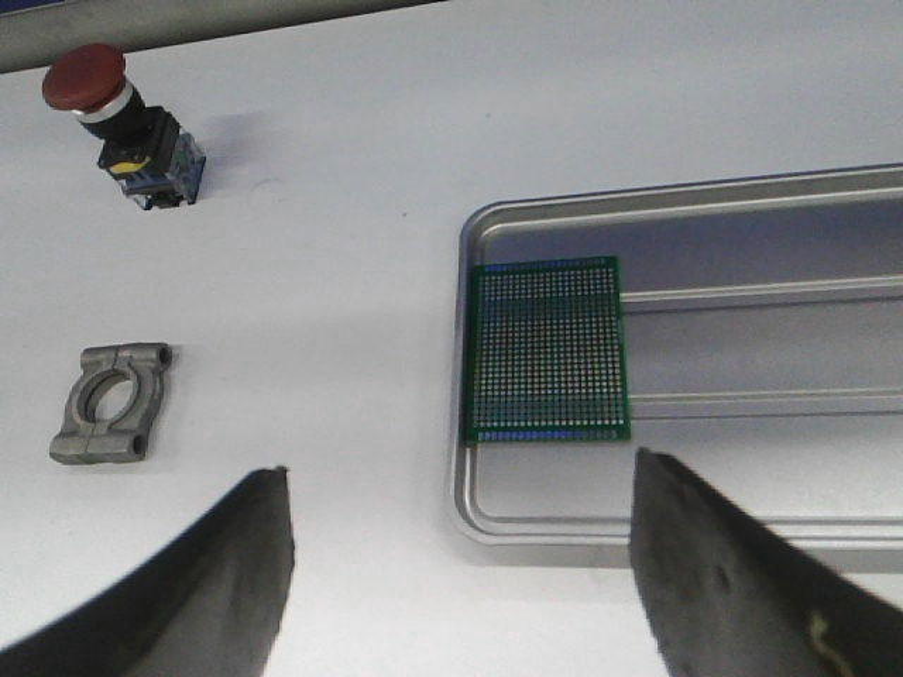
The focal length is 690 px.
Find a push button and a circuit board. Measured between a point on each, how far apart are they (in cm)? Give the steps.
Push button: pixel (119, 119), depth ≈ 31.5 cm
Circuit board: pixel (549, 353), depth ≈ 27.1 cm
Offset in the image plane ≈ 21.4 cm
Depth offset = 31.5 − 27.1 = 4.4 cm
Straight-line distance = √(offset in the image plane² + depth offset²) = √(21.4² + 4.4²) = 21.8 cm
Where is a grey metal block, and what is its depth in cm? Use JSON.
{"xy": [113, 404], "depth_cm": 30.4}
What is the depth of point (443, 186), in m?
0.330
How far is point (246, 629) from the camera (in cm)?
9.4
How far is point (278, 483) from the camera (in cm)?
10.7
